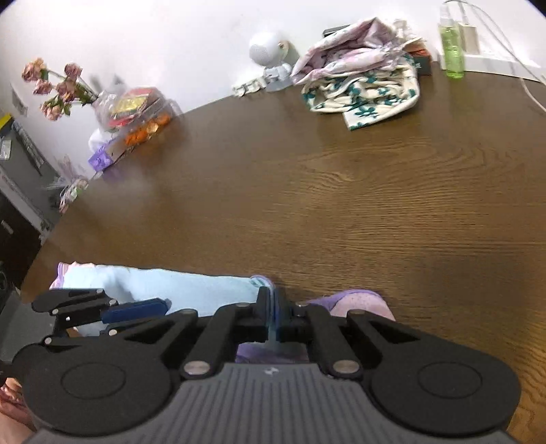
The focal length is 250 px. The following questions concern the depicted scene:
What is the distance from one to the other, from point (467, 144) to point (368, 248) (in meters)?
0.160

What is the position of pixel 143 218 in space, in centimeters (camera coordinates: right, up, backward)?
(-20.0, 2.3, -35.3)

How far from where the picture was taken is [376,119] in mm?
256

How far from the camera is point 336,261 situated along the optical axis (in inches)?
6.93

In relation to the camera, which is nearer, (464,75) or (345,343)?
(345,343)

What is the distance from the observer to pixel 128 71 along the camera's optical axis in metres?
0.668

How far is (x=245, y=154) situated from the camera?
1.103 feet

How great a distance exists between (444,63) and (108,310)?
56.1cm

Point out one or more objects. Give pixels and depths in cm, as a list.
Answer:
- blue garment (191,287): 20.3 cm

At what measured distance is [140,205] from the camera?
1.280 feet

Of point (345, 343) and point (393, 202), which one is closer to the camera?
point (345, 343)

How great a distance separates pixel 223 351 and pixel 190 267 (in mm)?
181

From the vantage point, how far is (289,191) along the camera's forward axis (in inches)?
9.73

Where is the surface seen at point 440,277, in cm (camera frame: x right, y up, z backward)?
(10.6, -2.8, -13.5)

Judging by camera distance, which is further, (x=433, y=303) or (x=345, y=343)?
(x=433, y=303)

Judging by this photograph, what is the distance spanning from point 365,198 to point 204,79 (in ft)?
2.126

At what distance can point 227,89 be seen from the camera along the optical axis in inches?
24.50

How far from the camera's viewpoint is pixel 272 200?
25.0 cm
